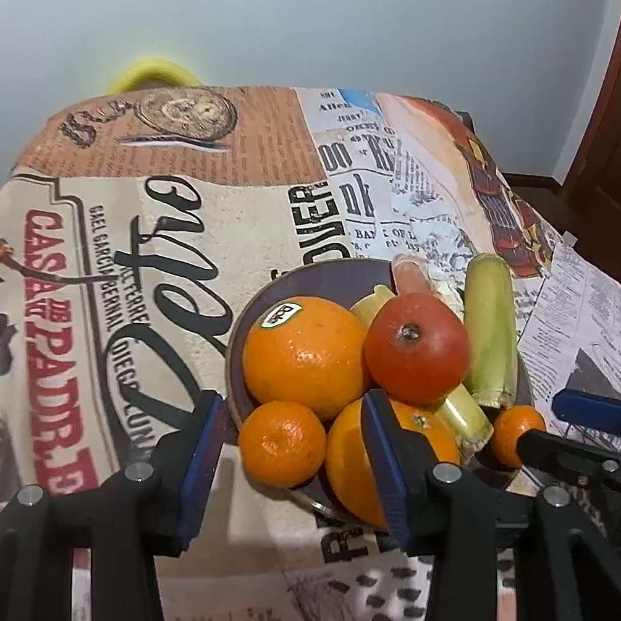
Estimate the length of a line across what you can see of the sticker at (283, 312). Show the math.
Physical size ~ 2.0 cm
Edges: (261, 323), (298, 305)
Size in pixels = sqrt((298 - 261)**2 + (323 - 305)**2) = 41 px
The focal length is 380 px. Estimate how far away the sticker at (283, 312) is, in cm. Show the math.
Depth = focal length * physical size / size in pixels = 380 * 2.0 / 41 = 18.5 cm
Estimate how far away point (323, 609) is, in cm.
13.3
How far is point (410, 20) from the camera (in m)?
1.021
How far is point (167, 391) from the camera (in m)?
0.204
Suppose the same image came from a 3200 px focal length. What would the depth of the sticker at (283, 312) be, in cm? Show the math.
Depth = focal length * physical size / size in pixels = 3200 * 2.0 / 41 = 156.1 cm
